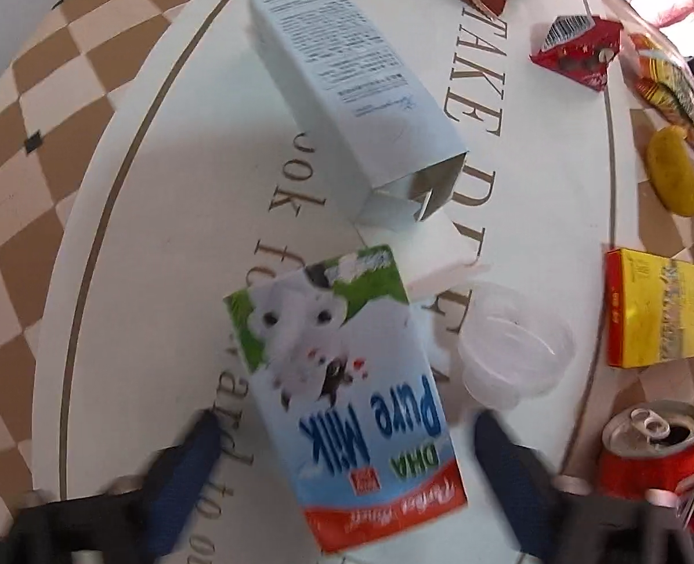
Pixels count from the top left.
Between the white box seen at <349, 89> and the table seen at <110, 281>, the more distant from the lens is the table.
Looking at the red wrapper seen at <575, 48> and the milk carton seen at <343, 391>, the camera sits closer to the milk carton.
Comparing pixel <74, 331> and pixel <534, 543>, the smaller distance from the camera belongs to pixel <534, 543>.
Pixel <310, 294> sits 9.3 centimetres from the camera.
